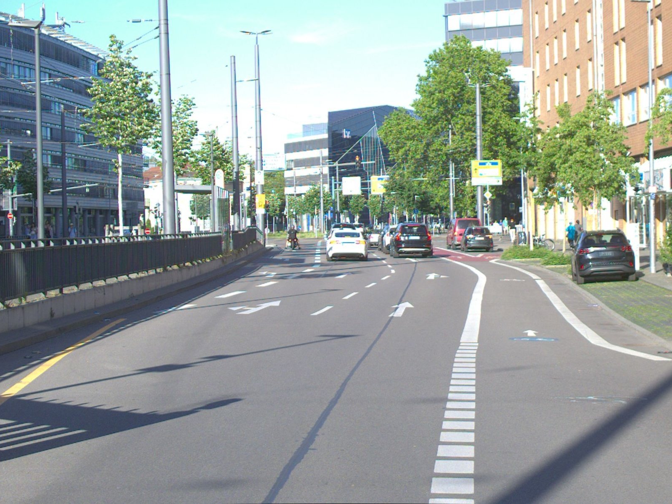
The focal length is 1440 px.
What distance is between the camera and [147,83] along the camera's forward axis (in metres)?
35.5

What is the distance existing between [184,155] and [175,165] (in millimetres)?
6810

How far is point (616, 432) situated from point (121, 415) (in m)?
4.07

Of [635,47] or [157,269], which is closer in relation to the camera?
[157,269]

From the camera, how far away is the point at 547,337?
22327 millimetres

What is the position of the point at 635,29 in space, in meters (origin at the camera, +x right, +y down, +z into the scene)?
(15.34, -11.34, 73.66)

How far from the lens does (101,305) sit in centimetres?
2655

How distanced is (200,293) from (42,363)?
63.0ft

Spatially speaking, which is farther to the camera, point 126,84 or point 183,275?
point 183,275

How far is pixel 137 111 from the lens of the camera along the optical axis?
115 ft

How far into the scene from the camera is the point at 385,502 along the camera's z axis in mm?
8386

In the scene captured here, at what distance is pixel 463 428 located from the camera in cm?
1152

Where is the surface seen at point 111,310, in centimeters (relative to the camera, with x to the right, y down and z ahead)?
(-414, 108, 2653)

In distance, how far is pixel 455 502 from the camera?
8.40 metres

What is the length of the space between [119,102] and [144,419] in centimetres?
2486

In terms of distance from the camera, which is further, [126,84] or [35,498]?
[126,84]

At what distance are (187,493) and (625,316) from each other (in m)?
21.1

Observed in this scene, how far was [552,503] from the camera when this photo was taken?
8.33 metres

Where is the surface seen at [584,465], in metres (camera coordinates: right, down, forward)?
(1.66, 1.42, 9.62)

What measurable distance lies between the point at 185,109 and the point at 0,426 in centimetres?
3036

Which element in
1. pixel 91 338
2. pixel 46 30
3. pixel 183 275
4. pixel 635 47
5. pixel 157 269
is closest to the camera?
pixel 91 338

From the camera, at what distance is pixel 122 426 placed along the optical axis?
450 inches

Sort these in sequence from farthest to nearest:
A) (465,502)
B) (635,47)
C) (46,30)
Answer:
(635,47)
(46,30)
(465,502)
